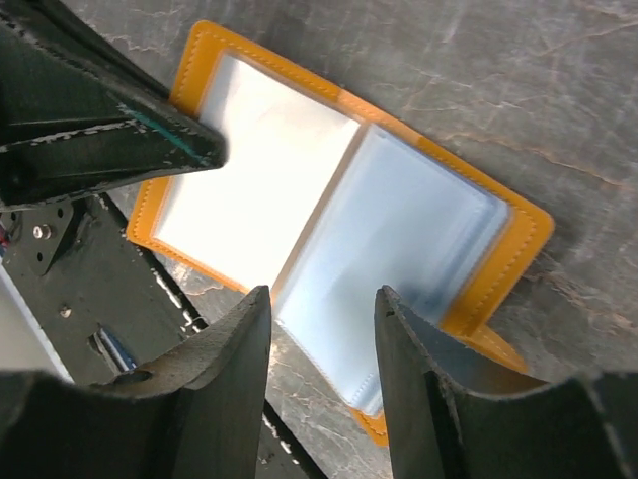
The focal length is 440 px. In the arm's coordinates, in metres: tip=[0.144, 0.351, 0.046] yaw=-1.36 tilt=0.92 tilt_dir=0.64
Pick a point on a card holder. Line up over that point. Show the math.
Card holder: pixel (503, 242)
Spot straight below the gripper: (353, 283)
Gap right in the image ≈ 0.055 m
Gap up in the image ≈ 0.018 m
Image right, in the arm's axes = (cos(yaw), sin(yaw)) = (cos(-1.36), sin(-1.36)) = (0.209, -0.978)
Image up, in the arm's axes = (-sin(yaw), cos(yaw)) = (0.978, 0.209)
Move = gap right × image right + gap up × image up = 0.055 × (0.209, -0.978) + 0.018 × (0.978, 0.209) = (0.029, -0.050) m
Target = tip + move = (0.144, 0.351) + (0.029, -0.050) = (0.173, 0.301) m
Distance to move = √(0.029² + (-0.050)²) = 0.058 m
Lined up before the move (within 0.02 m)? 0.058 ≥ 0.02, so no
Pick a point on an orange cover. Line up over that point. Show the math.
Orange cover: pixel (214, 43)
Spot straight below the gripper: (353, 283)
Gap right in the image ≈ -0.048 m
Gap up in the image ≈ 0.092 m
Image right, in the arm's axes = (cos(yaw), sin(yaw)) = (cos(-1.36), sin(-1.36)) = (0.209, -0.978)
Image up, in the arm's axes = (-sin(yaw), cos(yaw)) = (0.978, 0.209)
Move = gap right × image right + gap up × image up = -0.048 × (0.209, -0.978) + 0.092 × (0.978, 0.209) = (0.080, 0.066) m
Target = tip + move = (0.144, 0.351) + (0.080, 0.066) = (0.224, 0.417) m
Distance to move = √(0.080² + 0.066²) = 0.104 m
Lined up before the move (within 0.02 m)? 0.104 ≥ 0.02, so no
